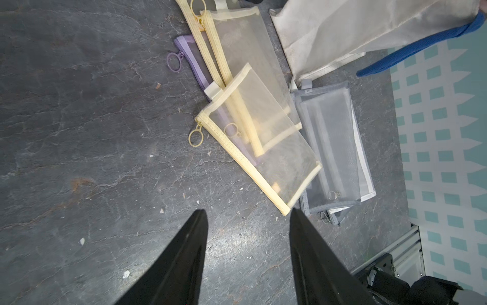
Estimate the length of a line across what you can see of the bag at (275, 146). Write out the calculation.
Actual span ≈ 22.7 cm
Edges: (213, 99), (314, 176)
Span in pixels = √((314 − 213)² + (176 − 99)²) = 127 px
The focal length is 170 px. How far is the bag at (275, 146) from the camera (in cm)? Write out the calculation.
Depth = focal length × actual span / span in pixels = 170 × 22.7 / 127 = 30.4 cm
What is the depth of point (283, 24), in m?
0.338
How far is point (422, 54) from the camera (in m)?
0.548
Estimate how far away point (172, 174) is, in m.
0.234
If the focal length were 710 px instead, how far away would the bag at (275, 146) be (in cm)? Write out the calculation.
Depth = focal length × actual span / span in pixels = 710 × 22.7 / 127 = 126.9 cm
